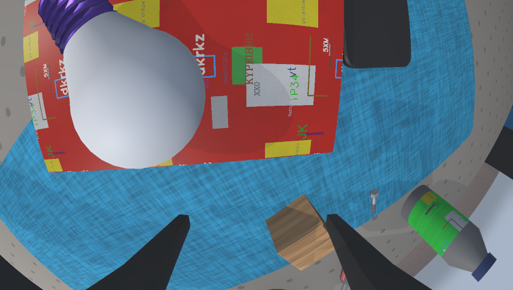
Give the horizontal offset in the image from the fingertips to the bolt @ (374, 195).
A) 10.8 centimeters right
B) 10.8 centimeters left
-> A
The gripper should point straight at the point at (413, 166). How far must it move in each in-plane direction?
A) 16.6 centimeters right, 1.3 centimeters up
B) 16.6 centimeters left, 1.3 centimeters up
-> A
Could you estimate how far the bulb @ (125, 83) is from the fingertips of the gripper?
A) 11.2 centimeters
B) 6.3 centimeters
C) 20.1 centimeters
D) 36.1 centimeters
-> A
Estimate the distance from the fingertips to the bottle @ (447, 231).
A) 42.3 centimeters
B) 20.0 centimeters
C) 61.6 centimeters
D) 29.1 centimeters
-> B
